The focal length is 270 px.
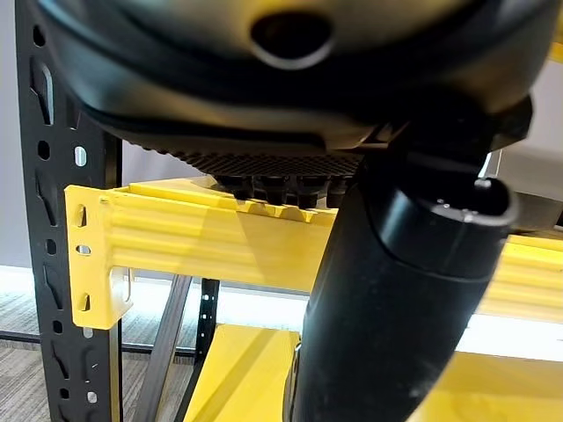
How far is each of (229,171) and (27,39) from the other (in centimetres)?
17.1

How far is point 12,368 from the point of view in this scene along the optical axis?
625 mm

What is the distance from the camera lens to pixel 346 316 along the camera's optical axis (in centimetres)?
6.5

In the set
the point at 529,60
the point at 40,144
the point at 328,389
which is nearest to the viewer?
the point at 529,60

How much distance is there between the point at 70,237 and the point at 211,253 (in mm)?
94

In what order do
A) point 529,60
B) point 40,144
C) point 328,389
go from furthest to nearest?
point 40,144 → point 328,389 → point 529,60

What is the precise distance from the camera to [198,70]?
0.04m

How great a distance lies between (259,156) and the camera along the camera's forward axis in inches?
2.80

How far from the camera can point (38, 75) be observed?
0.517 ft

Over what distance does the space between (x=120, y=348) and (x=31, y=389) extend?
0.63 m

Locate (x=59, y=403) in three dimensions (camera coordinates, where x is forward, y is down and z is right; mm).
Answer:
(225, 154, -200)

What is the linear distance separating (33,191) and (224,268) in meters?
0.13

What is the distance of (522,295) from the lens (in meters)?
0.19

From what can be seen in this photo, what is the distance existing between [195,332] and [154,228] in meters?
0.68

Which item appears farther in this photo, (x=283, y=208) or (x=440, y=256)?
(x=283, y=208)

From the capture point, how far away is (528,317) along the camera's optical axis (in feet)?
0.63

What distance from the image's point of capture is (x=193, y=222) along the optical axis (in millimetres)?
172

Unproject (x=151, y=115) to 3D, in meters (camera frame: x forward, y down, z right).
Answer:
(0.053, -0.021, -0.028)

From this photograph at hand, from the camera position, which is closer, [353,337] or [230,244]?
[353,337]

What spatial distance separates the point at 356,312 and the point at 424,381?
0.02 m

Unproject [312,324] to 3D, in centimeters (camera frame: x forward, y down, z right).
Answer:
(7.7, 3.0, 0.5)

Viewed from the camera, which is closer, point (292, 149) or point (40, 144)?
point (292, 149)

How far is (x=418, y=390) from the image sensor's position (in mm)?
63
